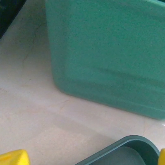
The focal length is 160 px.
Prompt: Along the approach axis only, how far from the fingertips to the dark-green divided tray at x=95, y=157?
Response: 2.7 centimeters.

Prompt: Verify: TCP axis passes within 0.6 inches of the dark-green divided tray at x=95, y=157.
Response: No.

